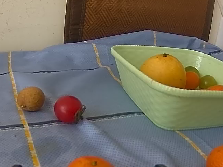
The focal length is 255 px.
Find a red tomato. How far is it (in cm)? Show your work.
Position in the image: (67, 108)
Edges: (58, 99), (79, 120)
Apparent size = √((79 - 58)² + (120 - 99)²) = 30 px
Physical size ≈ 3.0 cm
Distance from the camera = focal length × physical size / apparent size = 255 × 3.0 / 30 = 25.5 cm
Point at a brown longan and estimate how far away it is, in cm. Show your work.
Position in the image: (30, 99)
Edges: (17, 98), (45, 98)
Apparent size = 45 - 17 = 28 px
Physical size ≈ 3.1 cm
Distance from the camera = focal length × physical size / apparent size = 255 × 3.1 / 28 = 28.2 cm
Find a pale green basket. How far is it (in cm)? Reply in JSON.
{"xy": [187, 110], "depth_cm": 23.9}
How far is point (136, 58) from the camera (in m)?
0.373
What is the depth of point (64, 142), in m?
0.227
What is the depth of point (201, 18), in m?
0.570
